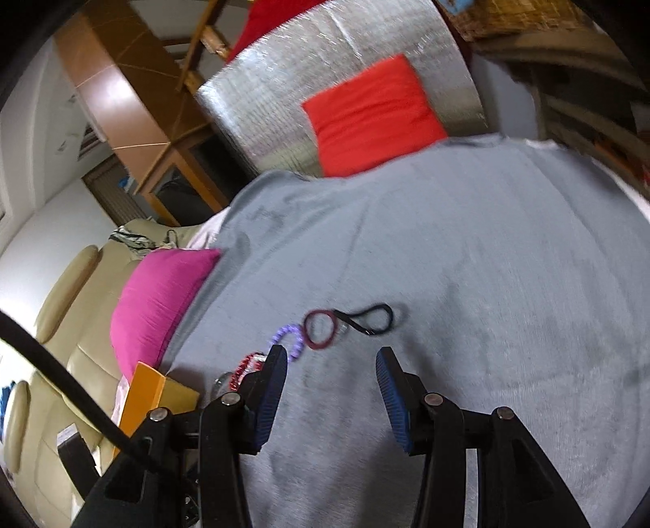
> How much farther from the viewer is point (304,137) than point (168,429)?
Approximately 81.6 centimetres.
> How much farther from the viewer is point (309,152) than point (271,209)?
Approximately 33.2 centimetres.
> How much farther from the viewer is point (480,111) than point (294,271)?
Approximately 17.5 centimetres.
> What's the camera depth reading for point (392,300)?
Somewhere near 26.5 centimetres.
> How far is point (271,209) away from point (294,271)?
My estimate is 26.1 centimetres.
